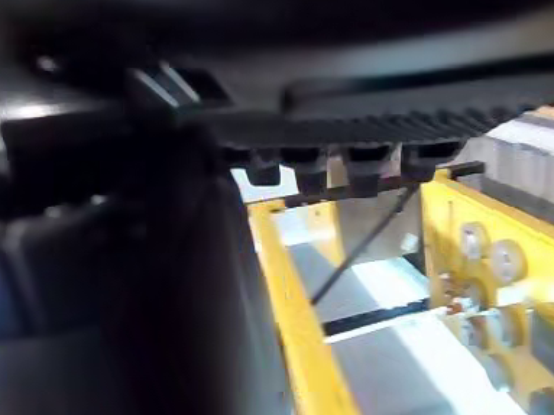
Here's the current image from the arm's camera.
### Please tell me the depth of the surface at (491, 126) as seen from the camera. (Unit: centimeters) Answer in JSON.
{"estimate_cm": 7.2}

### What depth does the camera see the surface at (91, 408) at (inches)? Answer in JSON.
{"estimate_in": 2.1}

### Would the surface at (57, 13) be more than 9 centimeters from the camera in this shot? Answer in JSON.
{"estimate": false}

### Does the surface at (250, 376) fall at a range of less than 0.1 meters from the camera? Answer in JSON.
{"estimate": true}

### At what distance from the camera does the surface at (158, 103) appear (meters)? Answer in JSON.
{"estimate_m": 0.061}

